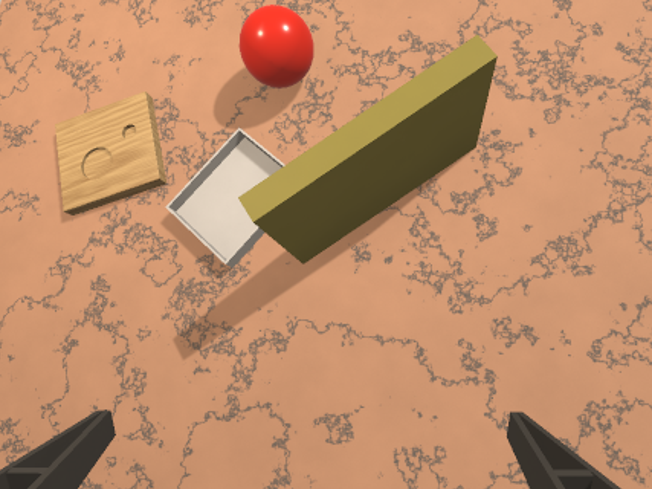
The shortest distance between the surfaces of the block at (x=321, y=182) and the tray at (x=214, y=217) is 2.8 centimetres.
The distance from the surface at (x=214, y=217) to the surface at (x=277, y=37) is 16.4 centimetres.
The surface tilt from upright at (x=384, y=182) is 0°.
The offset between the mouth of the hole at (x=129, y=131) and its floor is 0.4 centimetres.
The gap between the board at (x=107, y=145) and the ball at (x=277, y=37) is 11.2 centimetres.
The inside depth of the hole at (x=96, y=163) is 0.3 centimetres.
